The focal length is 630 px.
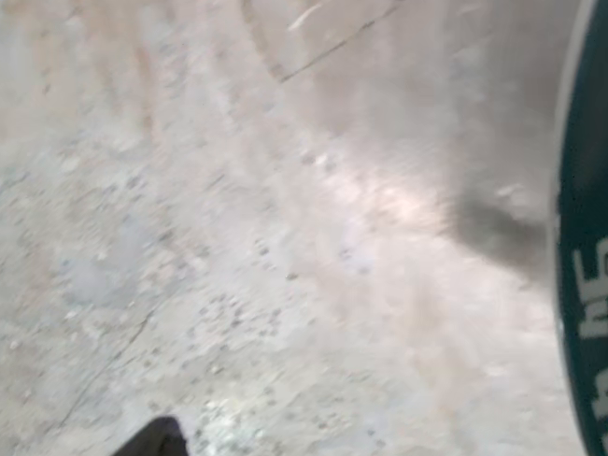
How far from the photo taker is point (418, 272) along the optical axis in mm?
132

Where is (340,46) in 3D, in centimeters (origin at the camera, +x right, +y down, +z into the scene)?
(0.7, -3.3, 12.5)

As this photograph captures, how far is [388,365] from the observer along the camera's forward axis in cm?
14.6

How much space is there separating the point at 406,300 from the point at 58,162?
0.11 m

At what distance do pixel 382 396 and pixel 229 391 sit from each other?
47 millimetres

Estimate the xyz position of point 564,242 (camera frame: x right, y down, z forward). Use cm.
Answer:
(3.5, 0.2, 8.2)

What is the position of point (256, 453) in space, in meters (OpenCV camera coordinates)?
(-0.008, 0.052, 0.184)

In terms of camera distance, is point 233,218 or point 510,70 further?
point 233,218

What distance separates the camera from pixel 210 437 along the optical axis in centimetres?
19.4

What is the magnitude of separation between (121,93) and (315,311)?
0.226 feet

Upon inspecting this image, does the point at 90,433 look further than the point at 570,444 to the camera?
Yes

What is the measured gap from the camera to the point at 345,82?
12.7cm

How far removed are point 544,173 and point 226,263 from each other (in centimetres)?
8.5

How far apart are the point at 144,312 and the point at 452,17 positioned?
0.395 feet

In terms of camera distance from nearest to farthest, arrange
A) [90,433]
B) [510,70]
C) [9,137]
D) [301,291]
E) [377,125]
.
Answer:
1. [510,70]
2. [377,125]
3. [301,291]
4. [9,137]
5. [90,433]

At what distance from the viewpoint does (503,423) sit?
13.2cm

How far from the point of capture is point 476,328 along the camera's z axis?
5.03 inches

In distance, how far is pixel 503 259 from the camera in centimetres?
11.8

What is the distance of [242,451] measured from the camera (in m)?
0.19

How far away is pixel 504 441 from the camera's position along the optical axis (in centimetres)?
13.3

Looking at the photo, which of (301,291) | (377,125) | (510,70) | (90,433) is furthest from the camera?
(90,433)

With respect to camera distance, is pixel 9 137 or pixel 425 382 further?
pixel 9 137
